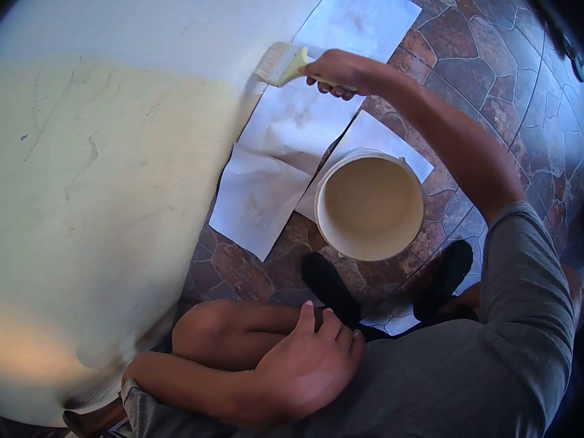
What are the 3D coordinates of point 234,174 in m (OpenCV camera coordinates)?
(-0.151, -0.118, 0.569)

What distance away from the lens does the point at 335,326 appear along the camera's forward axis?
0.218 metres

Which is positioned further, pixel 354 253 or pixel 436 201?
pixel 436 201

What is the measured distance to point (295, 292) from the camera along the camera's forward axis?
0.672 m

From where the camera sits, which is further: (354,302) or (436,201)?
(354,302)

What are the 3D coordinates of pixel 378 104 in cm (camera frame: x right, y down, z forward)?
(19.7, -25.5, 42.9)

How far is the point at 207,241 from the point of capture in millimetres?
706

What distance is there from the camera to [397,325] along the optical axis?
61.5cm

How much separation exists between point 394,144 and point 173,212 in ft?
1.746

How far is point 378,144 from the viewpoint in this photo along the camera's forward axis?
0.454 m

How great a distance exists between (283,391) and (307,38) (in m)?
0.621

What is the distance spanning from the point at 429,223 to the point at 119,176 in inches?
25.31

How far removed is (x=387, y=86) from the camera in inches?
9.42

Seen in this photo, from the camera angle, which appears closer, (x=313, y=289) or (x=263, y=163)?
(x=263, y=163)

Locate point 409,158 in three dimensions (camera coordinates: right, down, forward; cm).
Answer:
(26.3, -13.5, 44.0)

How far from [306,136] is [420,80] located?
30.6cm

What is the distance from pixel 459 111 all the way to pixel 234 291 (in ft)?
2.619

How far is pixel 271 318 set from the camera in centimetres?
31.2

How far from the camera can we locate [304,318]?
220mm

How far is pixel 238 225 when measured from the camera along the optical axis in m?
0.636

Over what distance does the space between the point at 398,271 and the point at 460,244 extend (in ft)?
0.631

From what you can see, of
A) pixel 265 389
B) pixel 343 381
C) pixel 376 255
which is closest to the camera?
pixel 265 389

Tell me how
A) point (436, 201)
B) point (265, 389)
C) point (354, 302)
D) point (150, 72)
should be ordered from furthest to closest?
point (354, 302)
point (436, 201)
point (150, 72)
point (265, 389)
